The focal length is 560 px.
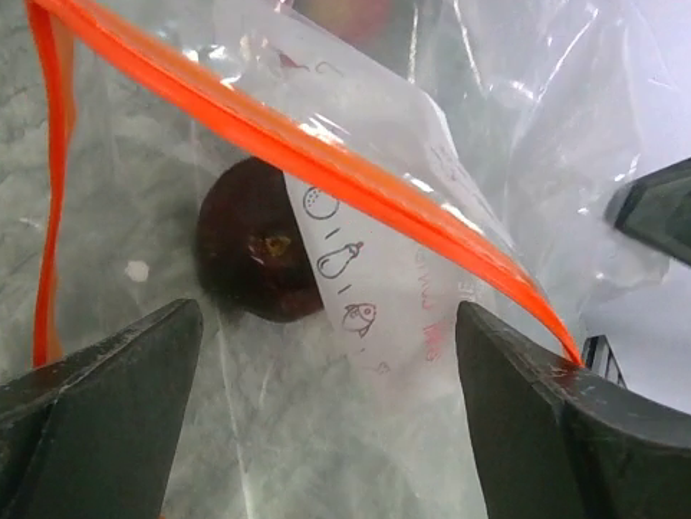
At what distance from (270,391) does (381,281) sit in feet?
0.247

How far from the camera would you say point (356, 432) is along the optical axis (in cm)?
21.7

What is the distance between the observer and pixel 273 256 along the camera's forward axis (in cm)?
16.0

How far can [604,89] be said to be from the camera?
1.811 ft

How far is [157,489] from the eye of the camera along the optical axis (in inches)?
4.56

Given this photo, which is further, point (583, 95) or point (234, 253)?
point (583, 95)

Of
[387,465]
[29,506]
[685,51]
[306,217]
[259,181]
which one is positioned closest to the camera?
[29,506]

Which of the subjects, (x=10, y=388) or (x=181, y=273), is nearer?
(x=10, y=388)

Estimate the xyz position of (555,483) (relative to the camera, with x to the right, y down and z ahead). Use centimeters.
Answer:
(2.9, 3.1, 7.8)

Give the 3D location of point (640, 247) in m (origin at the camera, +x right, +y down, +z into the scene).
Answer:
(0.093, -0.004, 0.177)

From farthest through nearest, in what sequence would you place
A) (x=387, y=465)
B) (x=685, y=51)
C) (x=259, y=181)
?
(x=685, y=51) → (x=387, y=465) → (x=259, y=181)

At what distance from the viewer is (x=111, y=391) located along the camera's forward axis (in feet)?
0.306

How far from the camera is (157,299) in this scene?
16.1 centimetres

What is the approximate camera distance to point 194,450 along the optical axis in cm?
15.6

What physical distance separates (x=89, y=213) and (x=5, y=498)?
3.90 inches

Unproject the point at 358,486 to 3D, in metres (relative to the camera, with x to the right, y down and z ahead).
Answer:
(0.005, 0.084, 0.208)

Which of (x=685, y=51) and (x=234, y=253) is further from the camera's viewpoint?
(x=685, y=51)

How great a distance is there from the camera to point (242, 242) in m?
0.160

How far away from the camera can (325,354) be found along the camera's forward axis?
0.709 feet

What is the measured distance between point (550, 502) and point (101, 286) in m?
0.119

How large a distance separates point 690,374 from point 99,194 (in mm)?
643

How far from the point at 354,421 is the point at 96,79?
0.490 feet

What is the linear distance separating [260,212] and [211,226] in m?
0.018
